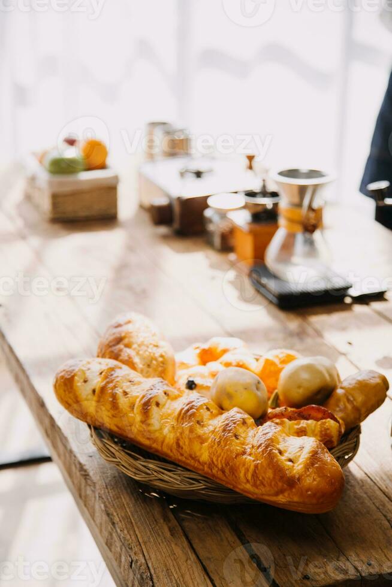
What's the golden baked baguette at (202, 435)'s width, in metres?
Approx. 0.076 metres.
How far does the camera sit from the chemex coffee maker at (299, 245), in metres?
Approx. 1.922 metres.
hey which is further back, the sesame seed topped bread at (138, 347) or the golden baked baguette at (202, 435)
The sesame seed topped bread.
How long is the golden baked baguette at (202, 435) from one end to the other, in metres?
Approx. 0.342 metres.
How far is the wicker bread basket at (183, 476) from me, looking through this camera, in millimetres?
Approx. 1275 millimetres.
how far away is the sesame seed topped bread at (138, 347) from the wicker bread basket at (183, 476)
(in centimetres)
Approx. 23.1 centimetres.
